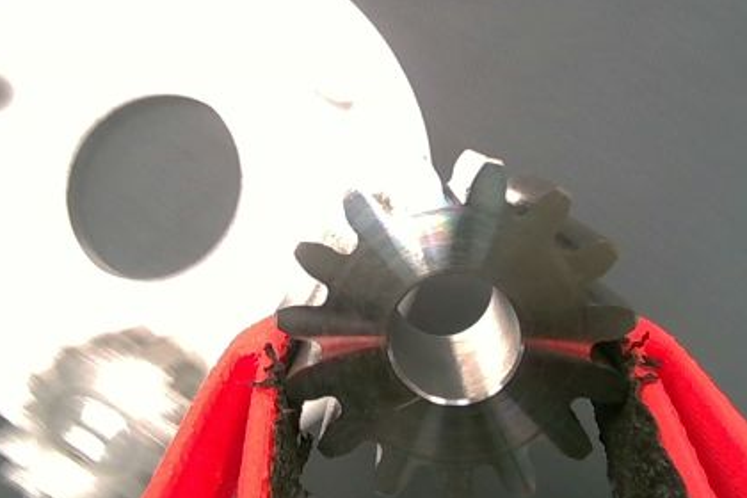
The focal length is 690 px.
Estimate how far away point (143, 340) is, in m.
0.168
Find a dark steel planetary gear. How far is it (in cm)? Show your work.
Position in the image: (452, 399)
Edge pixels: (289, 379), (613, 302)
Span in pixels = √((613 − 289)² + (379 − 302)²) = 333 px
Physical span ≈ 3.9 cm
Distance from the camera = focal length × physical span / span in pixels = 690 × 3.9 / 333 = 8.1 cm
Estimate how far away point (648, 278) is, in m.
0.174
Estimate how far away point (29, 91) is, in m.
0.174
